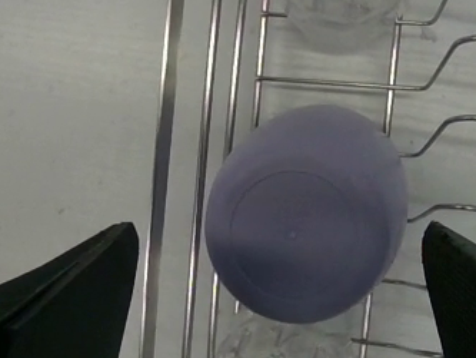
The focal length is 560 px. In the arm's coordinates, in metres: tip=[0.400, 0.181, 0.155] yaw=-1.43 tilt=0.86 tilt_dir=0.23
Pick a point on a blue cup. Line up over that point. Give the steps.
Blue cup: at (306, 206)
Going straight down, the gripper lands at: (280, 220)
Error right in the image ≈ 0.008 m
Error up in the image ≈ 0.004 m
Image right, in the arm's axes = (cos(yaw), sin(yaw)) = (cos(-1.43), sin(-1.43)) = (0.140, -0.990)
Image up, in the arm's axes = (-sin(yaw), cos(yaw)) = (0.990, 0.140)
Move = error right · image right + error up · image up = 0.008 · (0.140, -0.990) + 0.004 · (0.990, 0.140) = (0.005, -0.007) m
New position = tip + move = (0.400, 0.181) + (0.005, -0.007) = (0.405, 0.174) m
Length of the move = √(0.005² + (-0.007)²) = 0.009 m
Lined up before the move (within 0.02 m)? 0.009 < 0.02, so yes
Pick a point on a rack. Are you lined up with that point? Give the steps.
Rack: at (249, 45)
Going straight down, the gripper lands at: (280, 220)
Error right in the image ≈ -0.031 m
Error up in the image ≈ 0.072 m
Image right, in the arm's axes = (cos(yaw), sin(yaw)) = (cos(-1.43), sin(-1.43)) = (0.140, -0.990)
Image up, in the arm's axes = (-sin(yaw), cos(yaw)) = (0.990, 0.140)
Move = error right · image right + error up · image up = -0.031 · (0.140, -0.990) + 0.072 · (0.990, 0.140) = (0.067, 0.041) m
New position = tip + move = (0.400, 0.181) + (0.067, 0.041) = (0.467, 0.222) m
Length of the move = √(0.067² + 0.041²) = 0.079 m
Lined up (within 0.02 m)? 0.079 ≥ 0.02, so no
